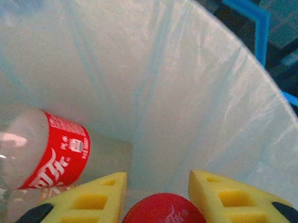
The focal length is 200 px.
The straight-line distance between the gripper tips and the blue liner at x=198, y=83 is 8.3 cm.
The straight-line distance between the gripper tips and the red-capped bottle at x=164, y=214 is 2.8 cm.
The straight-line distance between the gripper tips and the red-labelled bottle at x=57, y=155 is 10.1 cm.
